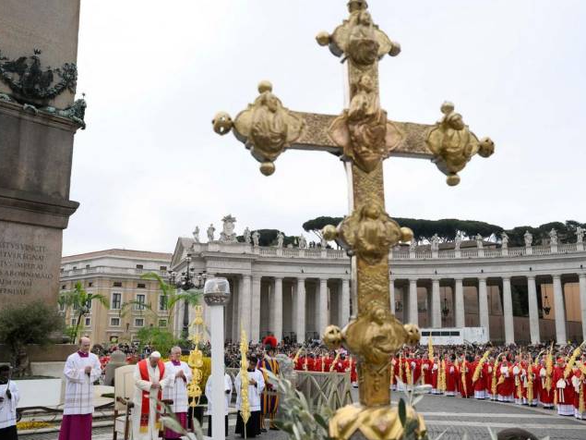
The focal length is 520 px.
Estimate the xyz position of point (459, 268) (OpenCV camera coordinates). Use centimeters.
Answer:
(2048, 597, 6310)

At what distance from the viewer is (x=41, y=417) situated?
14.2m

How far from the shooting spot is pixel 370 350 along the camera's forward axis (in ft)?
8.10

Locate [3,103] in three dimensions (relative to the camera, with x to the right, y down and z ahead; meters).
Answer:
(-7.13, -2.85, 13.27)

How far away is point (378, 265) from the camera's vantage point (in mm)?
2635

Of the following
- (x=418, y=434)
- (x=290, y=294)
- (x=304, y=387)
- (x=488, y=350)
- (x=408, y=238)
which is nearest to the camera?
(x=418, y=434)

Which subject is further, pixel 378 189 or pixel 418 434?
pixel 378 189

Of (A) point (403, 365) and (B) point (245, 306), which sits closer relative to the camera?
(A) point (403, 365)

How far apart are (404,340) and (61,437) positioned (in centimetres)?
1008

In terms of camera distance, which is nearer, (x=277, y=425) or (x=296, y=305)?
(x=277, y=425)

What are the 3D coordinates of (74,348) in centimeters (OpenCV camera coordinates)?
(-573, 336, 1382)

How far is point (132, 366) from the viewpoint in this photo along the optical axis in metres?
12.3

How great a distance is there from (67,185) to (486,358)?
784 inches

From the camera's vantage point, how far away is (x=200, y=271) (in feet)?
198

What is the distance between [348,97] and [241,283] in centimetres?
6073

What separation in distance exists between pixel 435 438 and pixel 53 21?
15153mm

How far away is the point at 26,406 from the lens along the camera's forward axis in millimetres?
12679

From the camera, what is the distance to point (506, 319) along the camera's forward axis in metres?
61.1

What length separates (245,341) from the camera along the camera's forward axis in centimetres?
1361

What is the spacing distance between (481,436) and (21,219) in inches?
506

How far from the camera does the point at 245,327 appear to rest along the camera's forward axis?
60322 mm

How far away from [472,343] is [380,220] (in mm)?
53022

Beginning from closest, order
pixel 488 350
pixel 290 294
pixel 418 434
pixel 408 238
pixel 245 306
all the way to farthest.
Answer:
pixel 418 434 → pixel 408 238 → pixel 488 350 → pixel 245 306 → pixel 290 294
